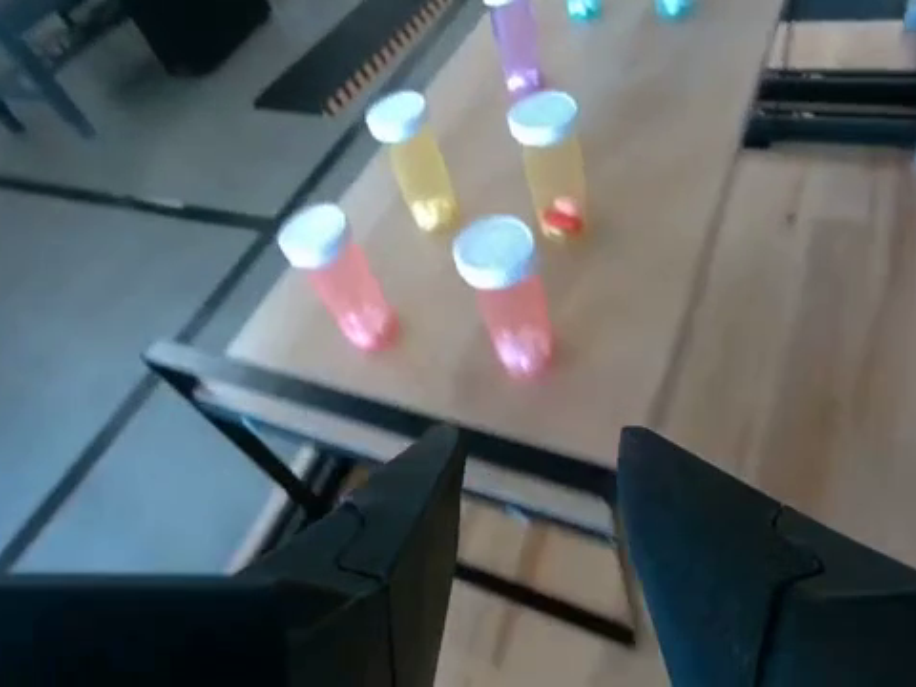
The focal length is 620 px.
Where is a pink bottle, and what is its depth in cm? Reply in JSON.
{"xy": [319, 247], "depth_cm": 22.5}
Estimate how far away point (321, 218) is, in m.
0.230
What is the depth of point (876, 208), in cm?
43.8
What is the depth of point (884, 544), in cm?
30.7
